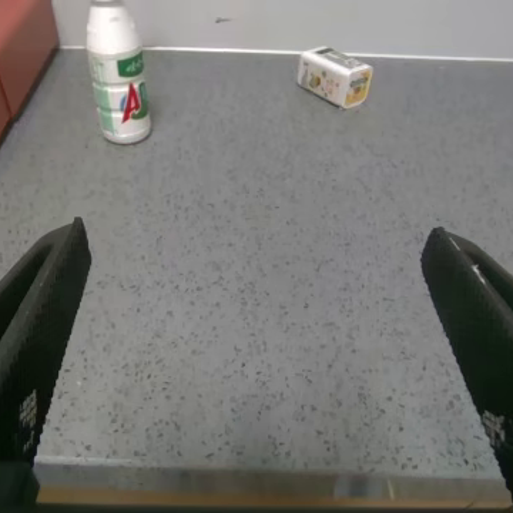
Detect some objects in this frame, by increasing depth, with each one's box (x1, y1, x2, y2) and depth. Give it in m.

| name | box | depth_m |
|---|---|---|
| white plastic bottle | [87, 0, 151, 144] | 0.408 |
| small white box | [298, 47, 372, 108] | 0.495 |

